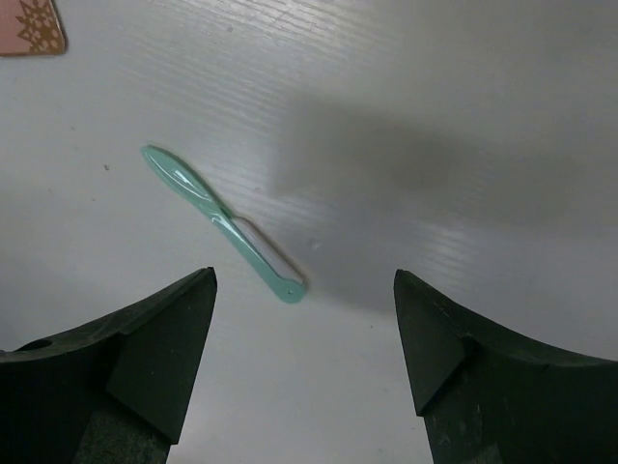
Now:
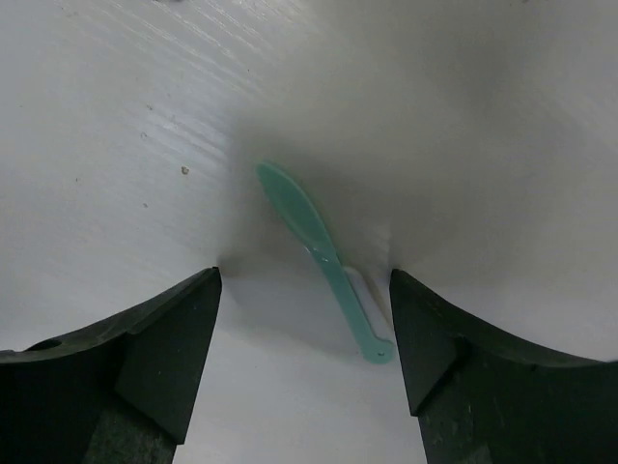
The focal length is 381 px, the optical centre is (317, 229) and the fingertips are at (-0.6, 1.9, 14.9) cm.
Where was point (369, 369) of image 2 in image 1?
[284, 308]
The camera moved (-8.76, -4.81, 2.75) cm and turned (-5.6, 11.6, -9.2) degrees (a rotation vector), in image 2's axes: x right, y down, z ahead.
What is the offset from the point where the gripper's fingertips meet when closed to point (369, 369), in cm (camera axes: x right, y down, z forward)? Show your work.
Same point in image 1: (284, 308)
Lens distortion: small
Corrected for the turn = (284, 308) rotated by (5.6, -11.6, 9.2) degrees = (195, 260)
Shift in x = 195 − 369 = -174 px
Pixels from centre = 195 − 317 = -122 px
Depth = (focal length × move right − pixels from centre × move ahead) / shift = (381 × (-8.76) − (-122) × 2.75) / (-174) = (-3337.56 − (-335.5)) / (-174) = -3002.06 / (-174) = 17.3 cm
Right of the camera = (x − centre x) × depth / focal length = (369 − 317) × 17.3 / 381 = 2.4 cm
Down from the camera = (y − centre y) × depth / focal length = (369 − 229) × 17.3 / 381 = 6.4 cm
Offset = (right, down, depth) − fingertips = (2.4, 6.4, 17.3) − (-0.6, 1.9, 14.9) = (3.0, 4.5, 2.4) cm
Would closing now pinch that exact spot? no
